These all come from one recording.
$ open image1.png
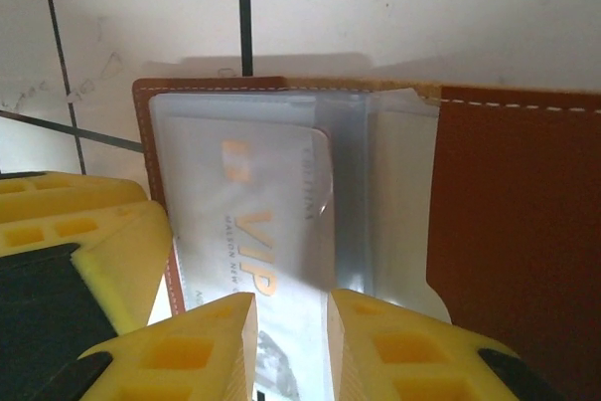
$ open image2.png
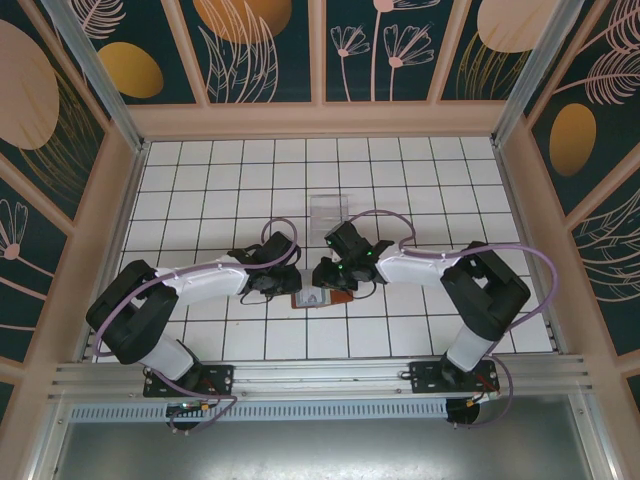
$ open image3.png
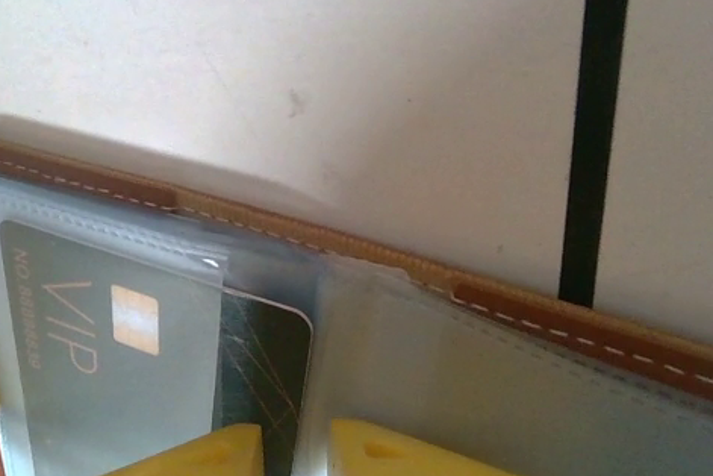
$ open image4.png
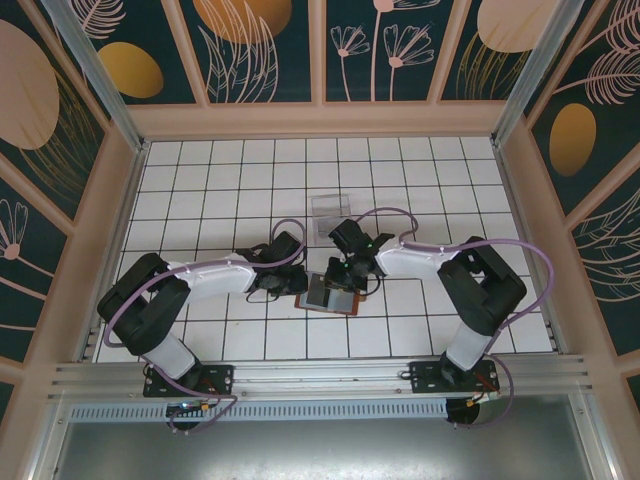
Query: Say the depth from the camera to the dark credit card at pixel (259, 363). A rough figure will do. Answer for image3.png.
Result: 0.09 m.
